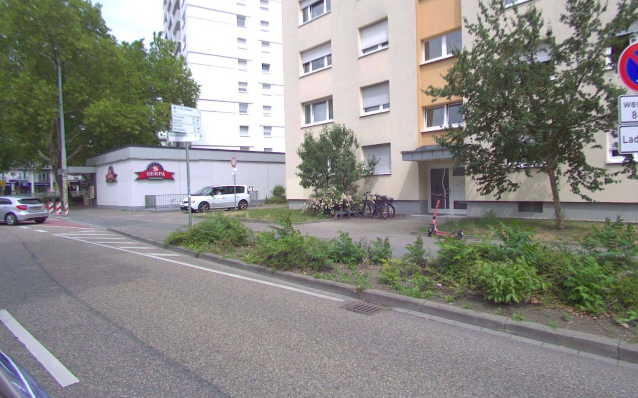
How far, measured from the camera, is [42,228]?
19812 millimetres

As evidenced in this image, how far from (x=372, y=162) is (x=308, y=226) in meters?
4.64

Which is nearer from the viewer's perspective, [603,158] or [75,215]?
[603,158]

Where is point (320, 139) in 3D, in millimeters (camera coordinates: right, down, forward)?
(65, -2544, 16589)

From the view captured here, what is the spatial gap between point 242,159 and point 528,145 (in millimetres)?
25112

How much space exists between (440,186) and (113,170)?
944 inches

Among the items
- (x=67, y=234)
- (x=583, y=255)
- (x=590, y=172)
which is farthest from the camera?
(x=67, y=234)

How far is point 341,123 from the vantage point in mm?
18799

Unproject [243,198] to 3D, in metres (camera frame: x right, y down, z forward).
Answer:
(-5.10, -0.02, 25.87)

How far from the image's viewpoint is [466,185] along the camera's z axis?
1455 centimetres

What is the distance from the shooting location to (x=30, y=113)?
2712 centimetres

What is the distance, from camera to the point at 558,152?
9.87m

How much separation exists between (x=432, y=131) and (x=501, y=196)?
5.52 meters

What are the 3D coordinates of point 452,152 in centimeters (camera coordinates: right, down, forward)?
(483, -165, 1366)

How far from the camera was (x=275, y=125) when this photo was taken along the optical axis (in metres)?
51.0

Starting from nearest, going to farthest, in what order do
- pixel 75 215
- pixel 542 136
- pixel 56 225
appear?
pixel 542 136 < pixel 56 225 < pixel 75 215

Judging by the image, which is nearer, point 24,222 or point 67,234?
point 67,234

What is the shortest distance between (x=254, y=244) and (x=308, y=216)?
8.48 metres

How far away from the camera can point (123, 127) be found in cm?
3010

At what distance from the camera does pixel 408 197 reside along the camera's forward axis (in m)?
16.2

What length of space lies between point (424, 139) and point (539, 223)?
583 centimetres

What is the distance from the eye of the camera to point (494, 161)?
11062 millimetres

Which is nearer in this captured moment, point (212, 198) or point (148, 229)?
point (148, 229)
